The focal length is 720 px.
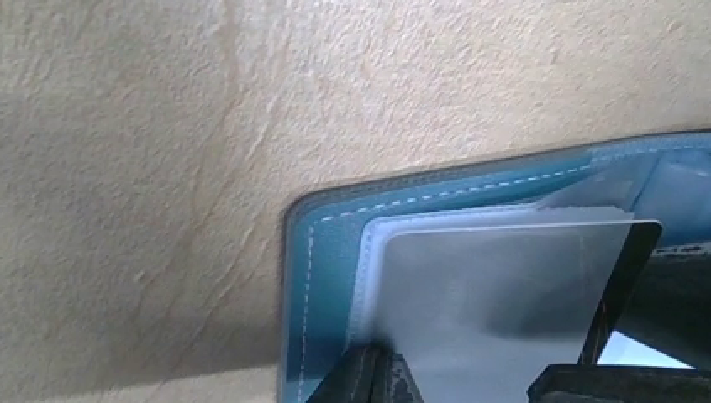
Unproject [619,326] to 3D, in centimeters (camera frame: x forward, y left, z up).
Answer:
(16.0, -6.1, -2.9)

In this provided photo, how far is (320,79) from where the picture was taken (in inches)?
4.02

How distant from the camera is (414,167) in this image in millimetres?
121

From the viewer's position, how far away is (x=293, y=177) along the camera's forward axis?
113mm

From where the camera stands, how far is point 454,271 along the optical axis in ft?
0.45

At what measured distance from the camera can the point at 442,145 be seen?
12.0 cm

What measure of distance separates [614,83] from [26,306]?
10.2cm

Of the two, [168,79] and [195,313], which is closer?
[168,79]

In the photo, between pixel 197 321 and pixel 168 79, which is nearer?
pixel 168 79

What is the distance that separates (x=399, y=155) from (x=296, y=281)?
0.093ft

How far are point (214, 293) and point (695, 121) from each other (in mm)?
100

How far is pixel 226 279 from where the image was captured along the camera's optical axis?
12.2 cm

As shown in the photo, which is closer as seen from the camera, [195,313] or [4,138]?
[4,138]

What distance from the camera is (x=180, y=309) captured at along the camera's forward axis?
0.12m

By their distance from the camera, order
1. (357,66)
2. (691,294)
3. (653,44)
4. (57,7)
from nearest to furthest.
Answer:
(57,7) < (357,66) < (653,44) < (691,294)

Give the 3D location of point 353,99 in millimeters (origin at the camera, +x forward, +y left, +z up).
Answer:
(107, 0, 15)

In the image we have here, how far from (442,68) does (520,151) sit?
0.091 ft

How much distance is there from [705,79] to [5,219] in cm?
12.2

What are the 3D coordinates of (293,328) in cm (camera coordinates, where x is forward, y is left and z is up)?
(13.3, 1.1, -2.3)

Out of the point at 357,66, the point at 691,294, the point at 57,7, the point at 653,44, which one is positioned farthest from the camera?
the point at 691,294

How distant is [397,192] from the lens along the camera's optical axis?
12.1 centimetres

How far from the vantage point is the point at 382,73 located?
0.347ft

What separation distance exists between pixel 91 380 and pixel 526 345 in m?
0.09
